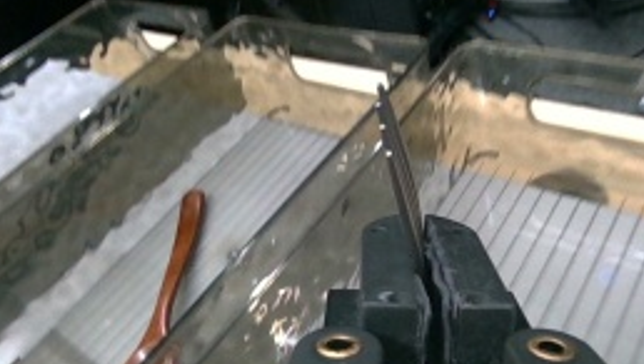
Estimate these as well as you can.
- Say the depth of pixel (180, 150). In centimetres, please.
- 37.4 cm
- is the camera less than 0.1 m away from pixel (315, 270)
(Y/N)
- N
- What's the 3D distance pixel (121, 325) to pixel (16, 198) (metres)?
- 0.095 m
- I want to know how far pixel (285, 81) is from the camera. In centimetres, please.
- 39.9 cm
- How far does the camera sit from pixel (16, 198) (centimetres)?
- 32.5 cm
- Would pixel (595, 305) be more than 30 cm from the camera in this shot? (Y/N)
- N
